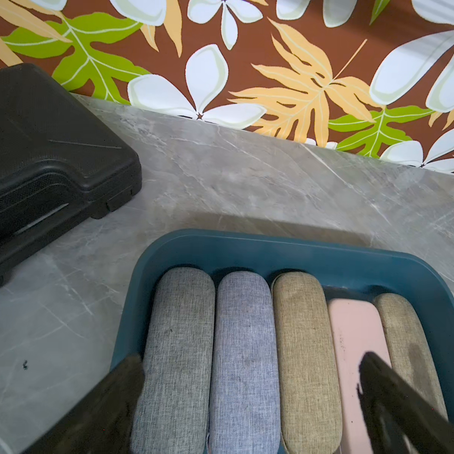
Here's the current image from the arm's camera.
Operator: sideways offset the pink case at column 356, row 327 vs gripper
A. left by 12.0 cm B. right by 12.0 cm
Robot: B.
Operator: Tell me how much farther the gripper must advance to line up with the pink case at column 356, row 327.
A. 31.4 cm B. 21.3 cm C. 14.5 cm
Robot: C.
